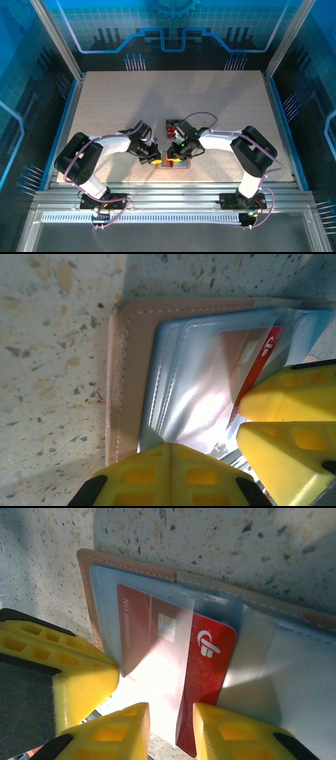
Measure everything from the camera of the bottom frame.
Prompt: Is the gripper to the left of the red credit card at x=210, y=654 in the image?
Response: yes

